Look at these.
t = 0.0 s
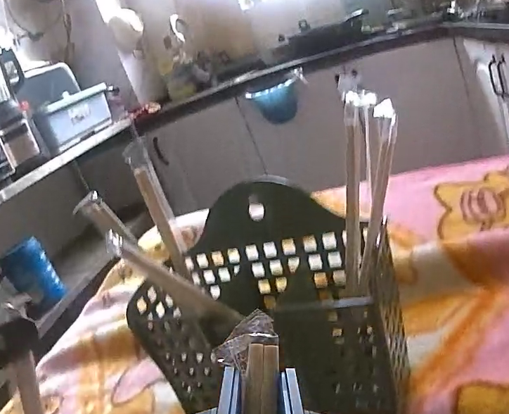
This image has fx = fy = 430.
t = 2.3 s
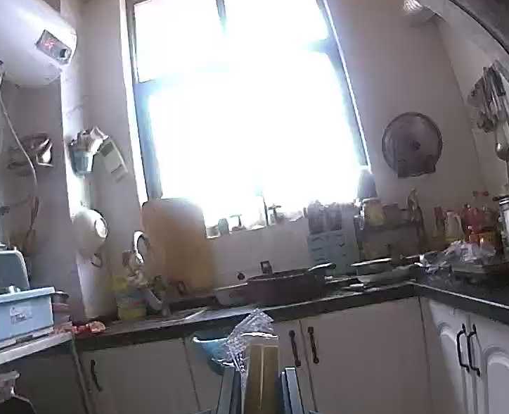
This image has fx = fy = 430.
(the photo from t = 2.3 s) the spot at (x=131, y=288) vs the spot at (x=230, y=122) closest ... The spot at (x=131, y=288)
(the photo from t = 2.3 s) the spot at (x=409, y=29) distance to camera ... 204.0cm
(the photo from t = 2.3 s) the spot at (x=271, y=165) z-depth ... 214.7cm
